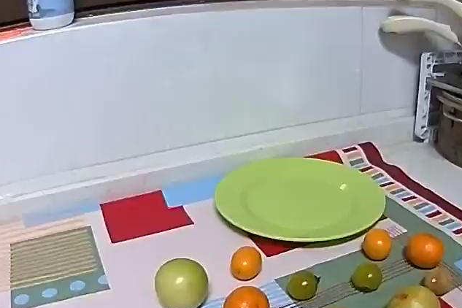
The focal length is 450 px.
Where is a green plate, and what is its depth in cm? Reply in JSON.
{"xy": [287, 197], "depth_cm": 59.1}
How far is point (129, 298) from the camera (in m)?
0.433
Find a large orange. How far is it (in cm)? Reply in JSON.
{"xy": [247, 306], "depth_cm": 36.9}
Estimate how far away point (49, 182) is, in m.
0.577
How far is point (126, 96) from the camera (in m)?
0.570
